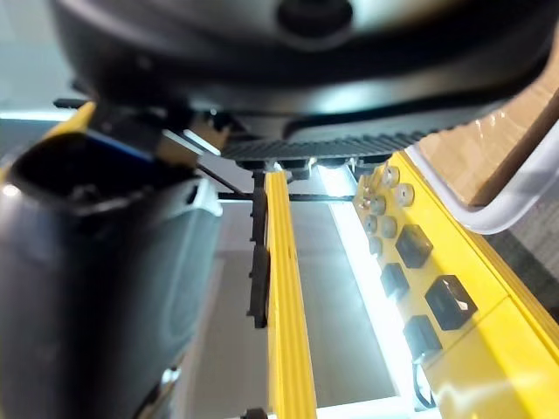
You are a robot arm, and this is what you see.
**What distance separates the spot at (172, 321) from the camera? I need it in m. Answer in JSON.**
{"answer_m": 0.069}

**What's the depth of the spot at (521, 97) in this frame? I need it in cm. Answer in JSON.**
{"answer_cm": 22.4}

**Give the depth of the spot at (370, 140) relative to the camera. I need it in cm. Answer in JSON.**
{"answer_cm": 6.8}

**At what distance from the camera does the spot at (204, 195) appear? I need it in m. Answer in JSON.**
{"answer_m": 0.069}

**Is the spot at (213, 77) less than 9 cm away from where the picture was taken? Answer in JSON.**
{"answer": true}

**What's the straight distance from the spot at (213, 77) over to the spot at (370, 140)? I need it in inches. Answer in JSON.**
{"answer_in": 1.6}

